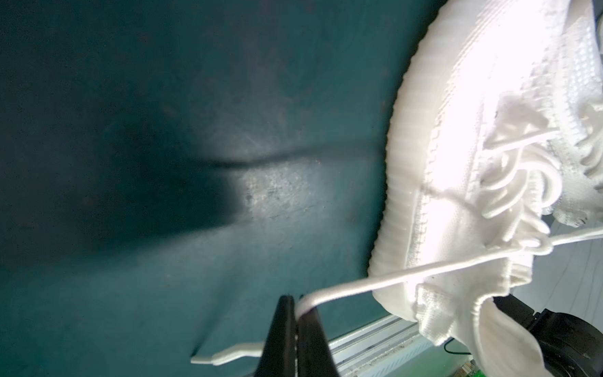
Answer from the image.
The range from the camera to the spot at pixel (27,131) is 6.8 cm.
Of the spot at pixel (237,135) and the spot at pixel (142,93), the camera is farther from the spot at pixel (237,135).
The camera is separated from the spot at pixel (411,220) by 15.2 cm.
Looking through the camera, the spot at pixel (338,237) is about 16.6 cm away.
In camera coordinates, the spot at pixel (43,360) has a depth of 10.0 cm.
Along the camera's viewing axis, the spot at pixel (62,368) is 10.6 cm out.
